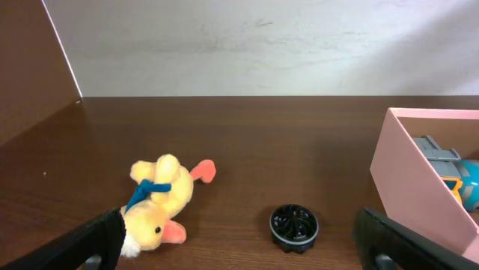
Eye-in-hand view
Operator: Measuring the plush duck's sideways offset from the gripper along the camera's left-to-right axis, is it positive or negative?
A. positive
B. negative
Robot: B. negative
Operator: Suppose a robot drags the plush duck a little to the right. Relative to the image, is that away from the centre or toward the centre?
A. toward the centre
B. away from the centre
Robot: A. toward the centre
